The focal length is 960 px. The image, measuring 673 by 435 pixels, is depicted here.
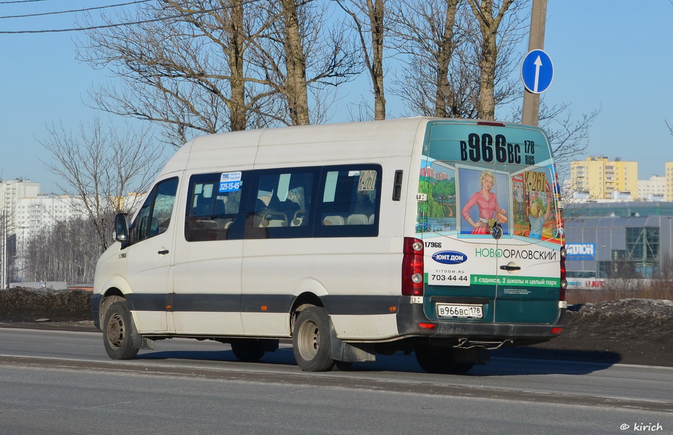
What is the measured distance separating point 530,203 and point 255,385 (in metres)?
3.61

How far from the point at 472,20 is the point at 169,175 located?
35.2 ft

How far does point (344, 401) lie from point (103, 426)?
2.16 m

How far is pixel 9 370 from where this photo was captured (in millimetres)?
10875

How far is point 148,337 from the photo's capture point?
12672 millimetres

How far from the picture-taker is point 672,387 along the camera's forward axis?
10.2m

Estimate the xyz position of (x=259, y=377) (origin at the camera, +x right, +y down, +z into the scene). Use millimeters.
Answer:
(-809, 1678, 10047)

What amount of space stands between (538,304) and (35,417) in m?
5.42

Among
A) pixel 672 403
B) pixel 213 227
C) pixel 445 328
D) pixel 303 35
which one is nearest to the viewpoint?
pixel 672 403

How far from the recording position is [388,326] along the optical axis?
9.95m

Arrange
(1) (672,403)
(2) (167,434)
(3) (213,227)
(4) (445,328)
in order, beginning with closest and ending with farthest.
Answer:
(2) (167,434)
(1) (672,403)
(4) (445,328)
(3) (213,227)

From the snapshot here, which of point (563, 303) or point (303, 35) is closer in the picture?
point (563, 303)

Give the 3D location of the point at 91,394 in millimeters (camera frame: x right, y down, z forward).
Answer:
(-2263, 1643, 8859)

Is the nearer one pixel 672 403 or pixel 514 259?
pixel 672 403

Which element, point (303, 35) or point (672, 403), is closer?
point (672, 403)

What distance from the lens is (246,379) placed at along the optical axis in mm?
9828

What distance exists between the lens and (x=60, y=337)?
59.8 ft

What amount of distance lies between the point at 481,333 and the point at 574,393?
1.27 metres

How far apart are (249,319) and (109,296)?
109 inches

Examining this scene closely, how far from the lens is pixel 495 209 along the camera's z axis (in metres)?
10.2

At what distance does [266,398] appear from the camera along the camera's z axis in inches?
335

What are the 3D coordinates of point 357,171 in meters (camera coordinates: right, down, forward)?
(0.23, -0.51, 10.52)

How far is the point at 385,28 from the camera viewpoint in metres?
21.8
